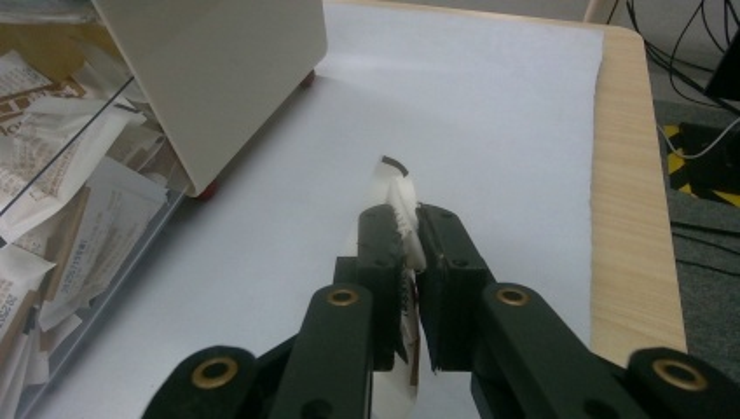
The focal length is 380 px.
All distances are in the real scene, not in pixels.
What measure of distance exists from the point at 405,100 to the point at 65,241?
8.23 inches

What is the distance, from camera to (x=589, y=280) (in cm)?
17.2

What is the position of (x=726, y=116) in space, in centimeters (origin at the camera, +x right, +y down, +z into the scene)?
(116.5, -30.4, 123.0)

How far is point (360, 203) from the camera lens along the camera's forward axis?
207 millimetres

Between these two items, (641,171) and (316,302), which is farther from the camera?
(641,171)

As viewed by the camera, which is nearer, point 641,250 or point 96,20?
point 96,20

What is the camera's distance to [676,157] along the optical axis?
43.56 inches

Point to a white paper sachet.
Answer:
(395, 187)

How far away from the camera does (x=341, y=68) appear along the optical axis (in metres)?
0.30

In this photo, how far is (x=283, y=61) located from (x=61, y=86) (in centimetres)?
11.1

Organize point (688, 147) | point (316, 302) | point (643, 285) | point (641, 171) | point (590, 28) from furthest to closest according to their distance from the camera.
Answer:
point (688, 147) > point (590, 28) > point (641, 171) > point (643, 285) > point (316, 302)

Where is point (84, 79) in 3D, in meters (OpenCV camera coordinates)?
(-0.138, -0.063, 0.182)

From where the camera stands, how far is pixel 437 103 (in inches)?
10.43

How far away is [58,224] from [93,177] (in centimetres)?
2.0

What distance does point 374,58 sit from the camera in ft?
1.01

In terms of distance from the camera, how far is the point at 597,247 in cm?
20.2

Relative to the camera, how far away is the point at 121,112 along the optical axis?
148mm

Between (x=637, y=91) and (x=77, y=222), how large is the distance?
1.210 ft
